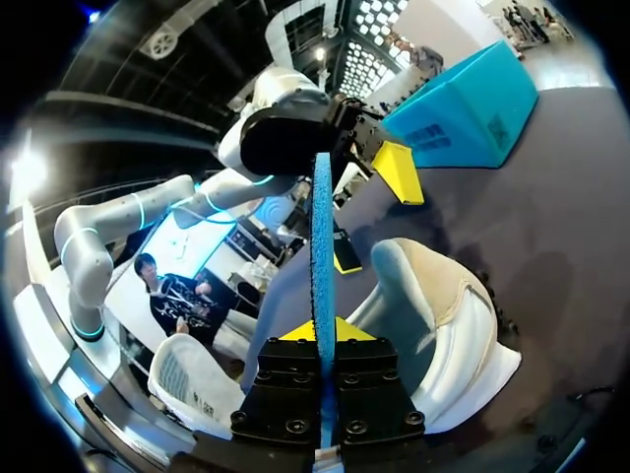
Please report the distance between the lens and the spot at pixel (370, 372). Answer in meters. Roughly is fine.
approximately 0.07 m
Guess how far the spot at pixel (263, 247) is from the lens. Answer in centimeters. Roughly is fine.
approximately 433 cm
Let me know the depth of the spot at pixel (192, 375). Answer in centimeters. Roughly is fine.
approximately 8 cm
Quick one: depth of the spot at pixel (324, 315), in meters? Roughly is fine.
approximately 0.08 m
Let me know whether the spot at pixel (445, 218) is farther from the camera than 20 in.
no
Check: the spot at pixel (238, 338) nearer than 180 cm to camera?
yes
